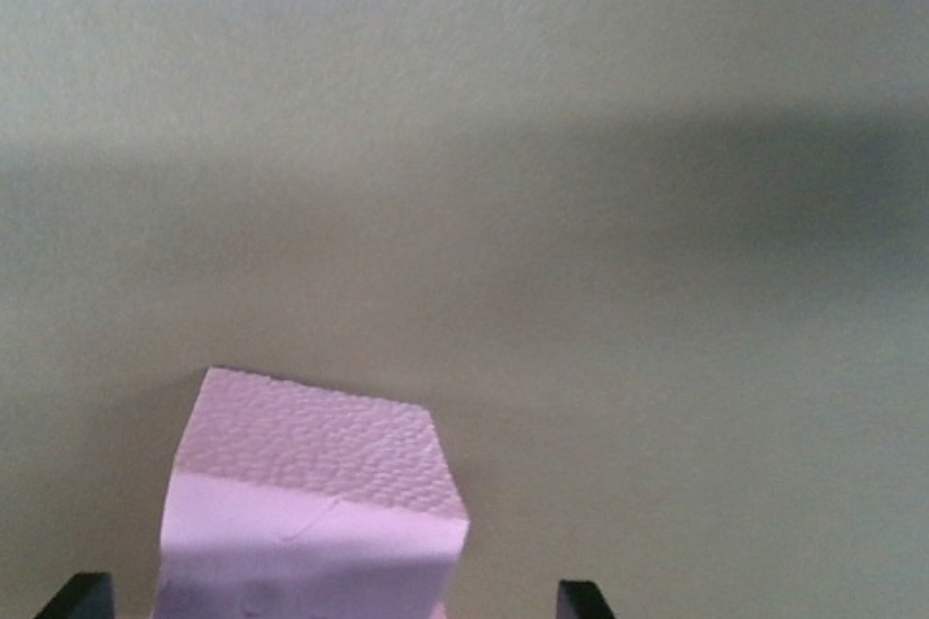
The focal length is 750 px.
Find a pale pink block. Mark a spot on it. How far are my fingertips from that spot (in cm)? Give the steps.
Where the fingertips would meet: at (337, 618), depth: about 16.4 cm
Pale pink block: at (311, 569), depth: about 14.5 cm
Ahead = object depth - fingertip depth = 14.5 - 16.4 = -1.9 cm
Right of the fingertips: about -0.4 cm
Down from the fingertips: about -1.7 cm
Straight-line distance = sqrt(ahead^2 + right^2 + down^2) = sqrt((-1.9)^2 + (-0.4)^2 + (-1.7)^2) = 2.6 cm
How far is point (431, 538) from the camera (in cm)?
14.5
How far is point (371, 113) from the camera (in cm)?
17.7
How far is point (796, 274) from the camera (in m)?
0.199
